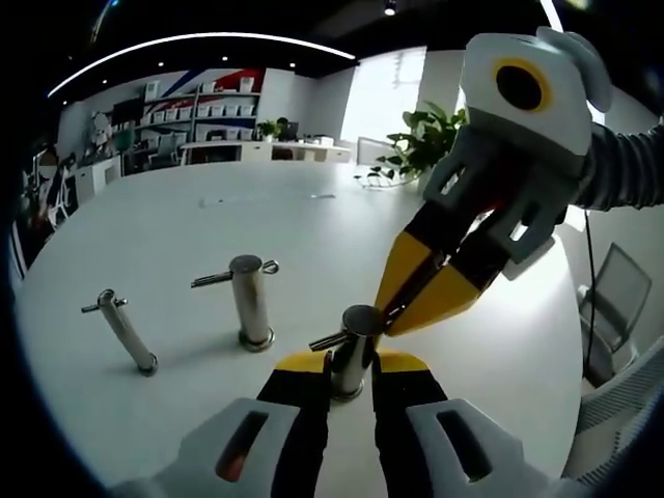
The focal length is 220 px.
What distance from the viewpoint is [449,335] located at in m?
0.17

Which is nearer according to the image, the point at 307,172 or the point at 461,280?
the point at 461,280

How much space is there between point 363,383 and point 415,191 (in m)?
0.78

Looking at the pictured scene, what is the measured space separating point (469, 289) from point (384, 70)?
168.37 inches

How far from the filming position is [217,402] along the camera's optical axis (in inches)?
3.56

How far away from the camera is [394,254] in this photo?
0.11 m

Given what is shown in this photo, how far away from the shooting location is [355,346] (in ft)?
0.31

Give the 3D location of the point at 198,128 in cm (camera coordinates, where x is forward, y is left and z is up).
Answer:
(327.6, 308.8, 263.0)

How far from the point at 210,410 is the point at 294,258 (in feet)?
0.59

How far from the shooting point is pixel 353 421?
10.0cm

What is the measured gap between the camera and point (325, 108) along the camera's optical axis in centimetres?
432.6

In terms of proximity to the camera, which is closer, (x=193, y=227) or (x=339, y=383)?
(x=339, y=383)

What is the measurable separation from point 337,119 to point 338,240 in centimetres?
467.3

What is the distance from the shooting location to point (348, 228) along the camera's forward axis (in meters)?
0.34

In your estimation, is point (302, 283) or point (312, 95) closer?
point (302, 283)

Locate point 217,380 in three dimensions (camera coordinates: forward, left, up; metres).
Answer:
(0.103, 0.081, -0.080)

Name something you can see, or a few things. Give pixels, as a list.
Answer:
- cotter pin (325, 340)

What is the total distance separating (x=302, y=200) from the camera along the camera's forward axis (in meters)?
0.43
